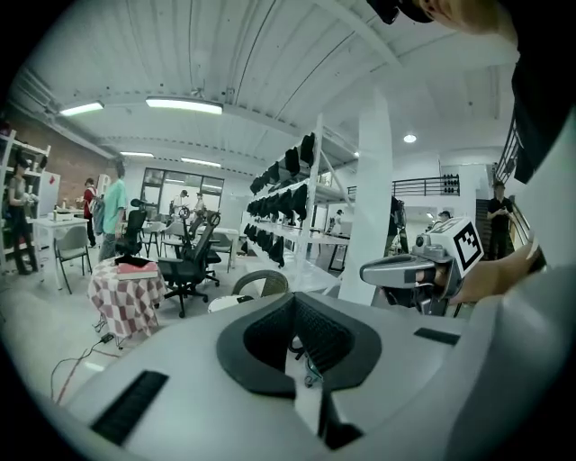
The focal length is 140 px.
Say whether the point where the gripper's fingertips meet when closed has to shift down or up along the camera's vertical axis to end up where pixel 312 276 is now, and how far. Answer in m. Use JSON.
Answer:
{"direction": "down", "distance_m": 0.433}

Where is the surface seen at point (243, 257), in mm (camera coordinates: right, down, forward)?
(-1167, 768, 3341)

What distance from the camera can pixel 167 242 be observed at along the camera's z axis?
1.42 meters

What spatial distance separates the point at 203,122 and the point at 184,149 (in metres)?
1.42

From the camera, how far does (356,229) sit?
1.08 metres

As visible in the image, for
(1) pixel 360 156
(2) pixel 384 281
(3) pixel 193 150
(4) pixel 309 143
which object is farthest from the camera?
(3) pixel 193 150

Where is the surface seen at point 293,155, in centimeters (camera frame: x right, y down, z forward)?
(4.3, -65.3, 113.2)

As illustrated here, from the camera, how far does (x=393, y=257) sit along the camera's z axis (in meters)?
0.18

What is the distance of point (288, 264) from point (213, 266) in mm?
1785

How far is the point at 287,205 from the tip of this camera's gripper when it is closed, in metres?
1.04

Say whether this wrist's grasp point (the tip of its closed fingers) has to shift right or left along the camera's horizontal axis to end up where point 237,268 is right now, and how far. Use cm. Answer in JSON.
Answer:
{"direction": "left", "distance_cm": 106.8}

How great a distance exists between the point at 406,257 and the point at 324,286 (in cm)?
106.2

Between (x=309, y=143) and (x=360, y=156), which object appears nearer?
(x=309, y=143)

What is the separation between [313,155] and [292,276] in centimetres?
105.0

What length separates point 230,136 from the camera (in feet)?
8.67

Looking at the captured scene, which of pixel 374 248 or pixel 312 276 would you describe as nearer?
pixel 374 248

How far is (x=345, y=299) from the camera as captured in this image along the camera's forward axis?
3.448ft

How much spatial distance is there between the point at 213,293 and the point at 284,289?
1.28 m

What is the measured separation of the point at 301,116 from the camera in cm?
191.3

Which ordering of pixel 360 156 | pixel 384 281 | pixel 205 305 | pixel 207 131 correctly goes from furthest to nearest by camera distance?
pixel 207 131 → pixel 205 305 → pixel 360 156 → pixel 384 281

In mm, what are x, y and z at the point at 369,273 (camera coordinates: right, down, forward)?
(112, 63, 168)

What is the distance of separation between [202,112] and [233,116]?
70.9 cm

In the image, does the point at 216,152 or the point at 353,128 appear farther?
the point at 216,152

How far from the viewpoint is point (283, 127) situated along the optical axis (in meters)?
2.12

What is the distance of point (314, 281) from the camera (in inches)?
47.50

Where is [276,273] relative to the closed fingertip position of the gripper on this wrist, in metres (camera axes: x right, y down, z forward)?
(-0.113, 0.334, 1.015)

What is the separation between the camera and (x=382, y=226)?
0.99m
